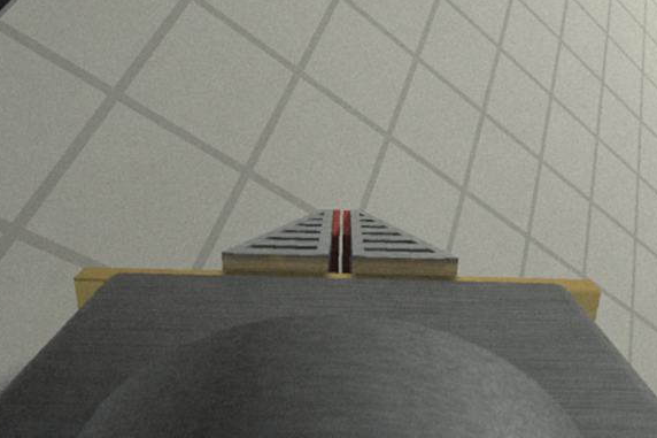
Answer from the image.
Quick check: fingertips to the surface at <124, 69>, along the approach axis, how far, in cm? 2.2 centimeters in the pointing direction.
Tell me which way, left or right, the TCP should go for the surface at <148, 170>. My answer: left.
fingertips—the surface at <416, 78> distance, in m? Roughly 0.116 meters.
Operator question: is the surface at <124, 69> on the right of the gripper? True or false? false
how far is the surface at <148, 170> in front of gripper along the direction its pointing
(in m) 0.008 meters ahead.
